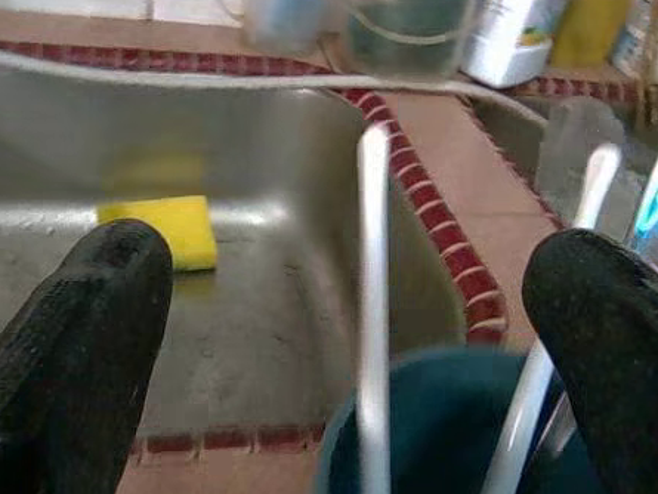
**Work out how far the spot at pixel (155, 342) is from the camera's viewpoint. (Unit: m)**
Maybe 0.096 meters.

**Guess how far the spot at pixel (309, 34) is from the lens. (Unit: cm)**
Roughly 47.5 centimeters from the viewpoint.

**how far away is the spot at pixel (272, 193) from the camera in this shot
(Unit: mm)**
Roughly 526 millimeters.

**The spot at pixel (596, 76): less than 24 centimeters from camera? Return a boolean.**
false

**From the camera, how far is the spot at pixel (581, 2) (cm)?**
It's about 54.9 centimeters away.

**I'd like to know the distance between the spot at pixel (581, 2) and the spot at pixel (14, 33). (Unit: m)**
0.499 meters or so.

